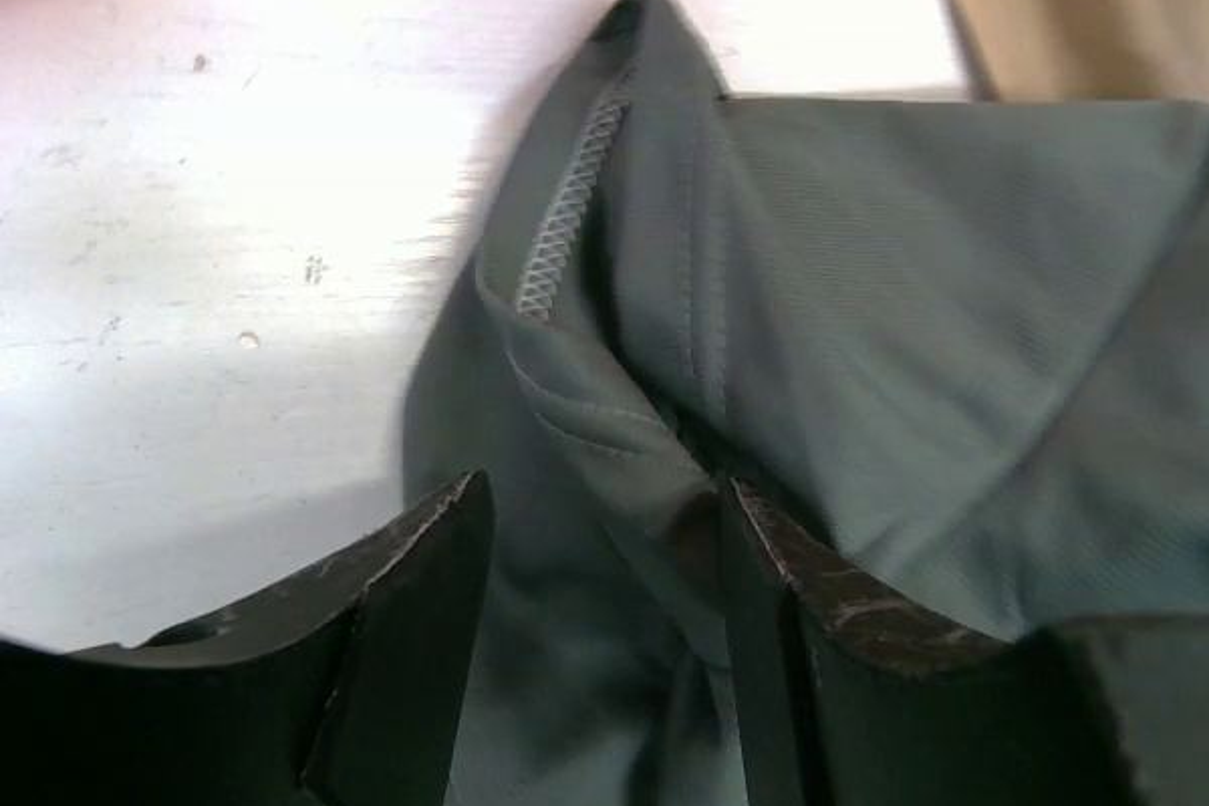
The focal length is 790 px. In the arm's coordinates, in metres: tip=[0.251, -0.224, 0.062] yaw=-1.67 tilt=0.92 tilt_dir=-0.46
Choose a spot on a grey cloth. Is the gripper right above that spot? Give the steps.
Grey cloth: at (988, 331)
Where the gripper would land: (601, 493)
Offset right in the picture ≈ 0.082 m
Offset up in the picture ≈ 0.031 m
Picture right, in the arm's axes = (cos(yaw), sin(yaw)) = (cos(-1.67), sin(-1.67)) = (-0.099, -0.995)
Picture up, in the arm's axes = (-sin(yaw), cos(yaw)) = (0.995, -0.099)
Move = offset right · picture right + offset up · picture up = 0.082 · (-0.099, -0.995) + 0.031 · (0.995, -0.099) = (0.023, -0.085) m
Target = tip + move = (0.251, -0.224) + (0.023, -0.085) = (0.274, -0.309) m
Length of the move = √(0.023² + (-0.085)²) = 0.088 m
Lined up (within 0.02 m)? 0.088 ≥ 0.02, so no
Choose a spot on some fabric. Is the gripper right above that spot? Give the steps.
Fabric: at (1081, 5)
Where the gripper would land: (601, 493)
Offset right in the picture ≈ 0.154 m
Offset up in the picture ≈ 0.126 m
Picture right, in the arm's axes = (cos(yaw), sin(yaw)) = (cos(-1.67), sin(-1.67)) = (-0.099, -0.995)
Picture up, in the arm's axes = (-sin(yaw), cos(yaw)) = (0.995, -0.099)
Move = offset right · picture right + offset up · picture up = 0.154 · (-0.099, -0.995) + 0.126 · (0.995, -0.099) = (0.110, -0.166) m
Target = tip + move = (0.251, -0.224) + (0.110, -0.166) = (0.361, -0.390) m
Length of the move = √(0.110² + (-0.166)²) = 0.199 m
Lined up (within 0.02 m)? 0.199 ≥ 0.02, so no
